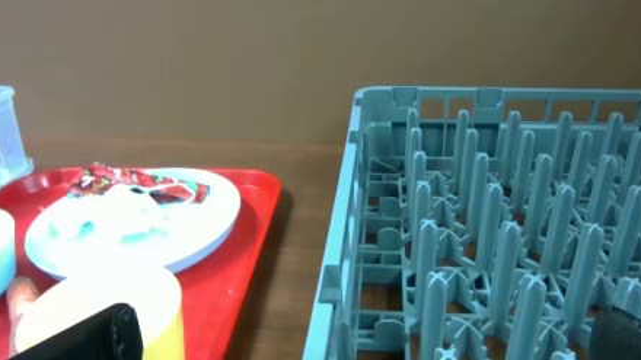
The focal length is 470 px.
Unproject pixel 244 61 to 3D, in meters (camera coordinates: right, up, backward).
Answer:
(-0.096, 0.151, -0.607)

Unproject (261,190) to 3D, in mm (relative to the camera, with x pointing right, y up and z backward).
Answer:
(-63, -11, -528)

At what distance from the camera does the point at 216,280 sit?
40.1 centimetres

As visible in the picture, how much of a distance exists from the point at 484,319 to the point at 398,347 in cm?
6.5

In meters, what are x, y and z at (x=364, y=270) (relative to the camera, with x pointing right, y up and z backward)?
(0.037, -0.072, -0.383)

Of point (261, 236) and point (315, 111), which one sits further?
point (315, 111)

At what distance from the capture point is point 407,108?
20.91 inches

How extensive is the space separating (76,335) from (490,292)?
29.2 centimetres

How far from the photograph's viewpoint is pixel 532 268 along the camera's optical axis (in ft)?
1.22

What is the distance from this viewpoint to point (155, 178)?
1.718 ft

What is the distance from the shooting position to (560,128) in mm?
480

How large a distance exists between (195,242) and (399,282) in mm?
186

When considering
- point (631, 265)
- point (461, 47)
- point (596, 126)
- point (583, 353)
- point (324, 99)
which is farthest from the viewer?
point (324, 99)

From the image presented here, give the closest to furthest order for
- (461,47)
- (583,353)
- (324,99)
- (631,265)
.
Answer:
(583,353), (631,265), (461,47), (324,99)

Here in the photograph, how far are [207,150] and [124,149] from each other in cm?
11.3

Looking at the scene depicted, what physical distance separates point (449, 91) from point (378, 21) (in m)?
0.13

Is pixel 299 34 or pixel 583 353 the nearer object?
pixel 583 353

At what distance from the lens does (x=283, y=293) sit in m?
0.39

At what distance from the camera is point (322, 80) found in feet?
1.97

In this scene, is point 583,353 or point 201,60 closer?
point 583,353

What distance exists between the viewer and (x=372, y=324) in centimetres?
33.7

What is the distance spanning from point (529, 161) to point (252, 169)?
31.9 cm

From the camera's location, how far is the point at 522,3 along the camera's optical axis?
51.8cm
